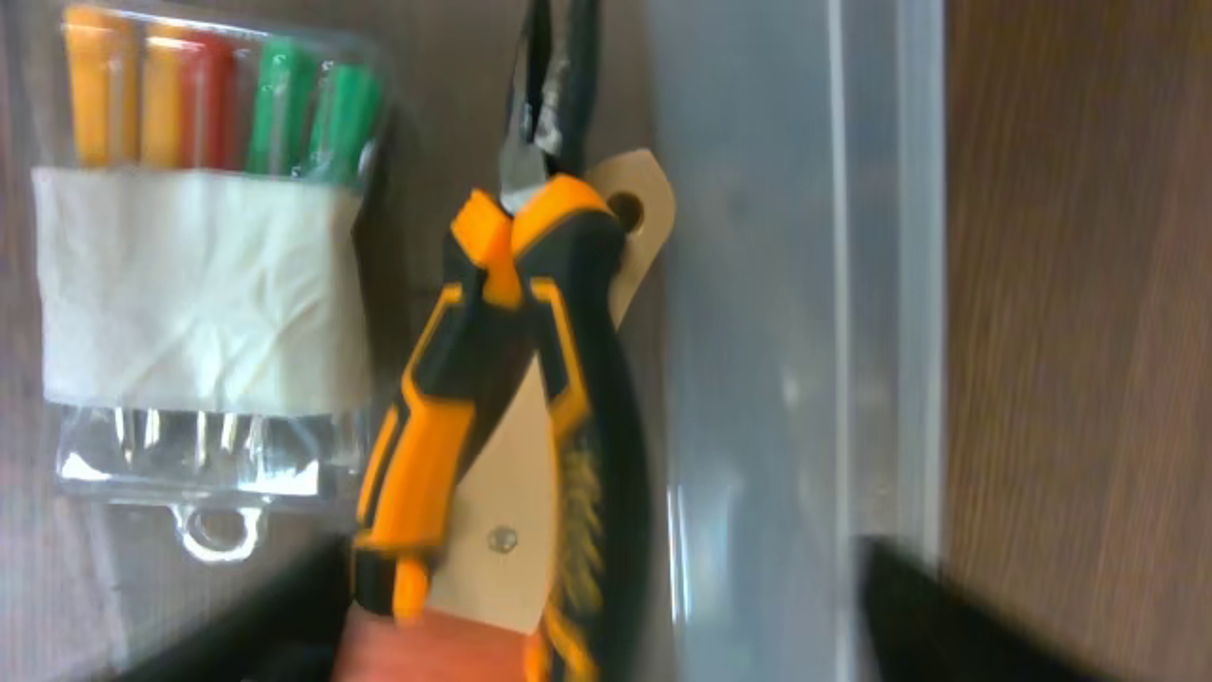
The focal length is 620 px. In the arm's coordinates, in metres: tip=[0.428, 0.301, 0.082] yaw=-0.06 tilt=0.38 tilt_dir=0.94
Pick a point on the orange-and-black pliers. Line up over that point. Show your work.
Orange-and-black pliers: pixel (536, 239)
Going straight down, the gripper lands at: (538, 423)
Offset right in the picture ≈ -0.004 m
Offset up in the picture ≈ 0.052 m
Picture right, in the arm's axes = (cos(yaw), sin(yaw)) = (cos(-0.06), sin(-0.06)) = (0.998, -0.060)
Picture up, in the arm's axes = (-sin(yaw), cos(yaw)) = (0.060, 0.998)
Move = offset right × picture right + offset up × picture up = -0.004 × (0.998, -0.060) + 0.052 × (0.060, 0.998) = (-0.001, 0.052) m
New position = tip + move = (0.428, 0.301) + (-0.001, 0.052) = (0.427, 0.353) m
Distance to move = √((-0.001)² + 0.052²) = 0.052 m
Lined up before the move (within 0.02 m)? 0.052 ≥ 0.02, so no
